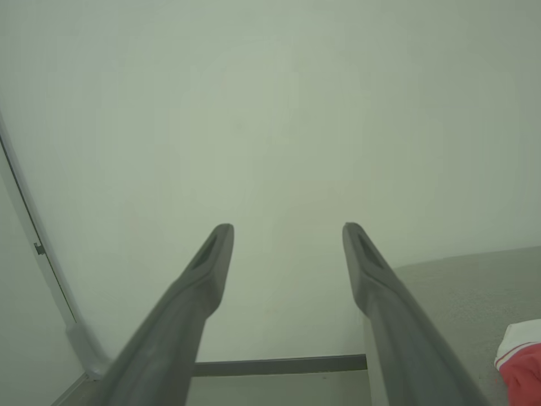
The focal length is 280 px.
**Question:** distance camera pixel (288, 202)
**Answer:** 62.0 cm

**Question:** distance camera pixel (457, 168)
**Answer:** 51.1 cm

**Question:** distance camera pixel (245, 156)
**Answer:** 62.2 cm

